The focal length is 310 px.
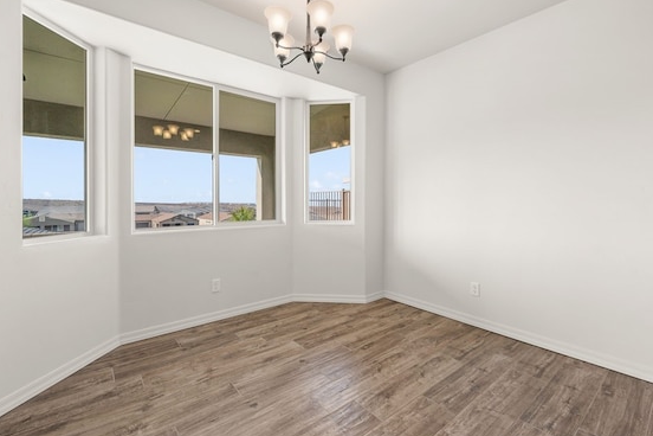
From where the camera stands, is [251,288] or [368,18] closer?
[368,18]

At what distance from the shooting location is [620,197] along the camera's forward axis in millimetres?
2183

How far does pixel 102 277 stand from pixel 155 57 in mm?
1939

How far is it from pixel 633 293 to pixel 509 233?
90 centimetres

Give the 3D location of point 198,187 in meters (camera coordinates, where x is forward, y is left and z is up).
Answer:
(3.28, 1.35, 0.32)

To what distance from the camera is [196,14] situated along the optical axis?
8.20 feet

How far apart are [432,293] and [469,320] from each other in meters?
0.47

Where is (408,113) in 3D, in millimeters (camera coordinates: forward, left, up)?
(3630, -982, 1249)

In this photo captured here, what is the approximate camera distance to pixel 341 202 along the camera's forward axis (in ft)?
12.7

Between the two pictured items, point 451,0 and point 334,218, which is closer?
point 451,0

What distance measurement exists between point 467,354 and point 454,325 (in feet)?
2.01

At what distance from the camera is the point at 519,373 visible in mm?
2208

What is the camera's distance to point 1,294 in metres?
1.84

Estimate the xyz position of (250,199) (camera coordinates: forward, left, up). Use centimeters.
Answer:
(367, 90, 22)

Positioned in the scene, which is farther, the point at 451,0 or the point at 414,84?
the point at 414,84

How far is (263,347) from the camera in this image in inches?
104

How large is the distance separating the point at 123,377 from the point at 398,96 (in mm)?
3793

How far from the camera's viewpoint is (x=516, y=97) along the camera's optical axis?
2.72 meters

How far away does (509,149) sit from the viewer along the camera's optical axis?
2782 millimetres

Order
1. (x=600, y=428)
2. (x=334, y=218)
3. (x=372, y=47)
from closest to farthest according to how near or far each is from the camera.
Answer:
(x=600, y=428) < (x=372, y=47) < (x=334, y=218)

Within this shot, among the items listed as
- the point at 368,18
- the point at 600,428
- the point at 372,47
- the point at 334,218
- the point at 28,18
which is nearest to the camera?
the point at 600,428

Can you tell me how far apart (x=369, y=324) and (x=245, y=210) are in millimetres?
1867

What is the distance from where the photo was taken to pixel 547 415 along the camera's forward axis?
5.82 ft
